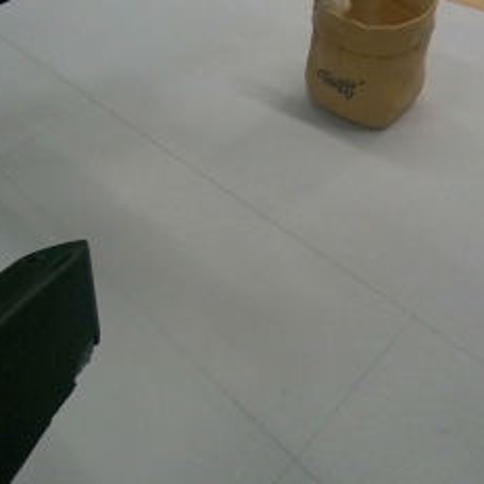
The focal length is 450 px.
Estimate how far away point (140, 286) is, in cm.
26.2
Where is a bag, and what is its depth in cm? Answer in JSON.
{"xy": [364, 69], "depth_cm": 28.6}
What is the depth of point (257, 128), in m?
0.34
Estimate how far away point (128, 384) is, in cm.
22.7
